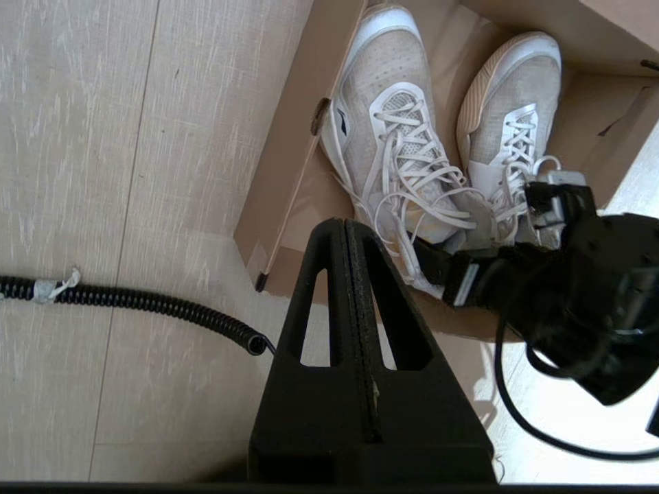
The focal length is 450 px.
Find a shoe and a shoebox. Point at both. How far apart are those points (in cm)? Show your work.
Shoe: pixel (510, 103), depth ≈ 45.5 cm
Shoebox: pixel (631, 42), depth ≈ 40.7 cm
Difference across the image ≈ 9.9 cm
Depth difference = 45.5 − 40.7 = 4.8 cm
Total distance = √(difference across the image² + depth difference²) = √(9.9² + 4.8²) = 11.0 cm
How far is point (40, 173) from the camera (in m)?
0.43
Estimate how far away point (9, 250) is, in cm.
44.8
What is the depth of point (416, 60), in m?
0.41
